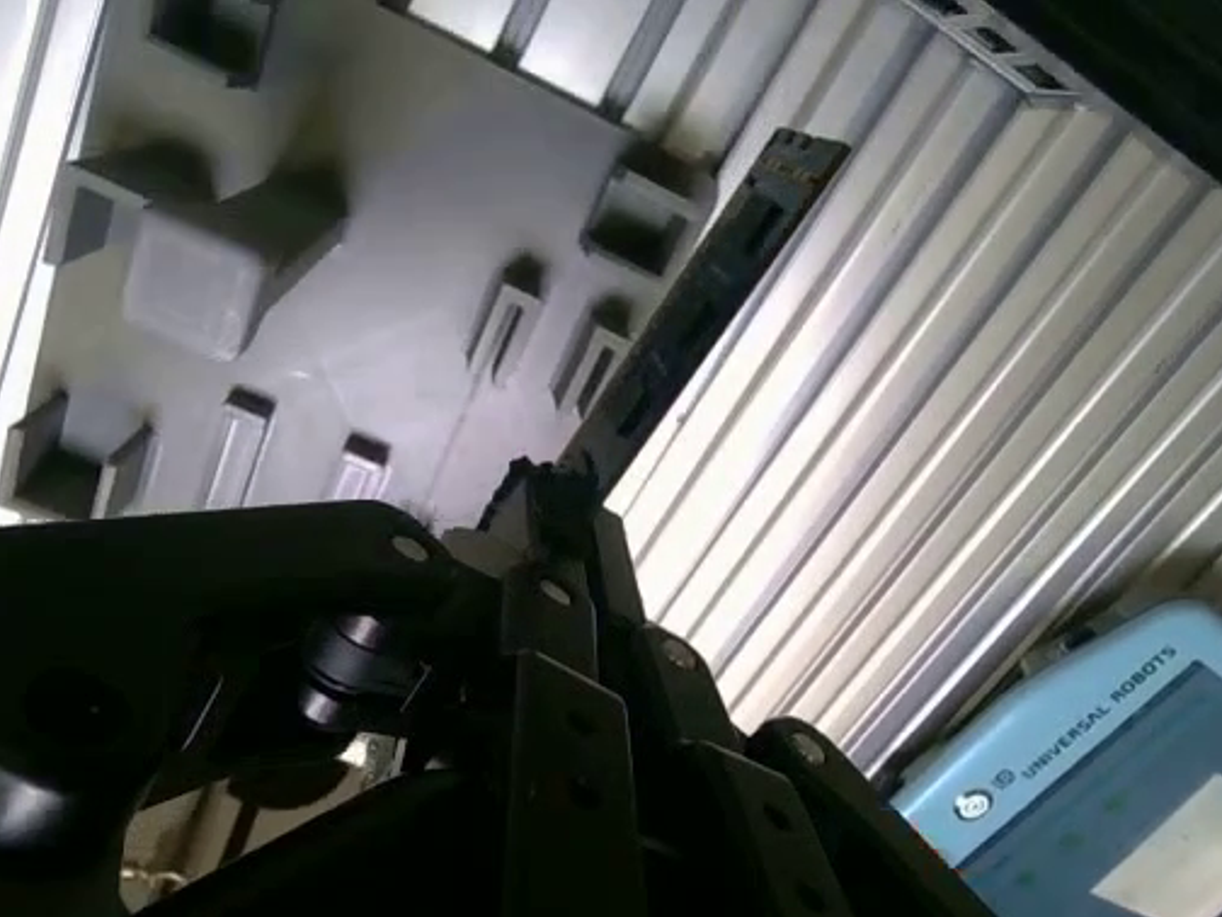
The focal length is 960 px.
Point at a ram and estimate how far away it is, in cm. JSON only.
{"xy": [711, 272], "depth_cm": 14.9}
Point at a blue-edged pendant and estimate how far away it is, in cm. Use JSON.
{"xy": [1114, 821], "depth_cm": 42.8}
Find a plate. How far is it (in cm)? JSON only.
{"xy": [384, 214], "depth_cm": 33.3}
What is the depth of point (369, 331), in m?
0.351
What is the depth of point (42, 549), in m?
0.081
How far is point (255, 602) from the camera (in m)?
0.090
